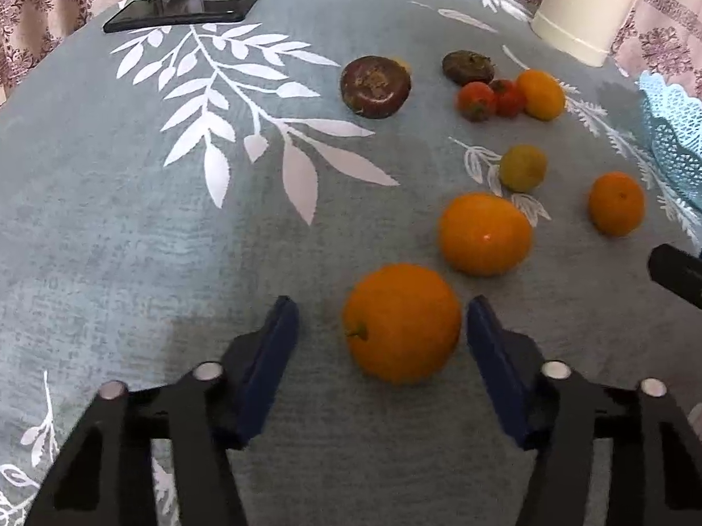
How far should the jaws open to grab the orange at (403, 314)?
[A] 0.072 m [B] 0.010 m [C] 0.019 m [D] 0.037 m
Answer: D
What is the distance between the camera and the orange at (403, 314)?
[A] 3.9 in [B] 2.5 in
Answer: A
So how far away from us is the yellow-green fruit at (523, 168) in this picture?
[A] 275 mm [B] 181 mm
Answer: B
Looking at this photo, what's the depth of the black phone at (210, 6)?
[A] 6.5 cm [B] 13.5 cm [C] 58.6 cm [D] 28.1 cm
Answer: D
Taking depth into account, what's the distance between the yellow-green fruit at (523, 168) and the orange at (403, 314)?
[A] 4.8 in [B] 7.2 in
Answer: A
